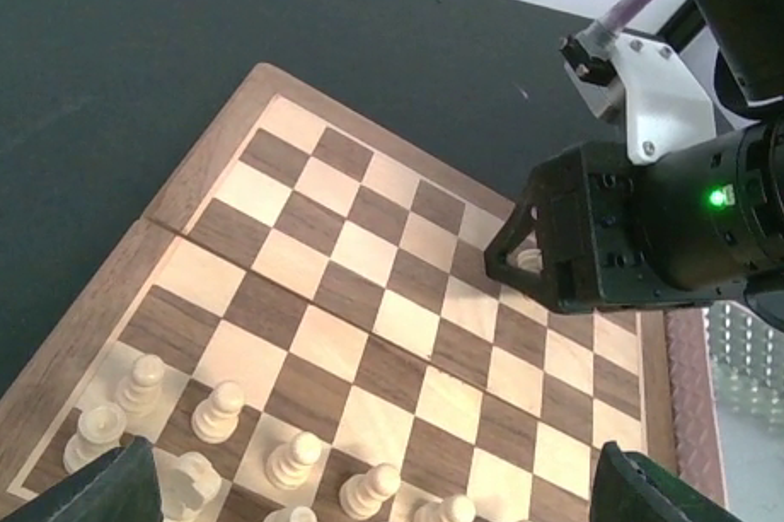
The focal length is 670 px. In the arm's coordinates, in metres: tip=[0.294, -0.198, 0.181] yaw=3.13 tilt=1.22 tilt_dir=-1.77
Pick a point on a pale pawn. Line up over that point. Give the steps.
Pale pawn: pixel (365, 490)
Where the gripper would land: below the picture
Error right in the picture ≈ 0.056 m
Error up in the picture ≈ 0.058 m
Picture right, in the arm's axes = (cos(yaw), sin(yaw)) = (cos(3.13), sin(3.13)) = (-1.000, 0.012)
Picture up, in the arm's axes = (-sin(yaw), cos(yaw)) = (-0.012, -1.000)
Move = error right × picture right + error up × picture up = 0.056 × (-1.000, 0.012) + 0.058 × (-0.012, -1.000) = (-0.057, -0.057) m
New position = tip + move = (0.294, -0.198) + (-0.057, -0.057) = (0.237, -0.255) m
Distance to move = √((-0.057)² + (-0.057)²) = 0.081 m
Already lined up (within 0.02 m)? 0.081 ≥ 0.02, so no
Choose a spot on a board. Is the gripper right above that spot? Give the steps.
Board: pixel (300, 266)
Where the gripper would land: below the picture
Error right in the picture ≈ 0.027 m
Error up in the picture ≈ 0.160 m
Picture right, in the arm's axes = (cos(yaw), sin(yaw)) = (cos(3.13), sin(3.13)) = (-1.000, 0.012)
Picture up, in the arm's axes = (-sin(yaw), cos(yaw)) = (-0.012, -1.000)
Move = error right × picture right + error up × picture up = 0.027 × (-1.000, 0.012) + 0.160 × (-0.012, -1.000) = (-0.029, -0.160) m
New position = tip + move = (0.294, -0.198) + (-0.029, -0.160) = (0.265, -0.358) m
Distance to move = √((-0.029)² + (-0.160)²) = 0.163 m
Lined up (within 0.02 m)? 0.163 ≥ 0.02, so no
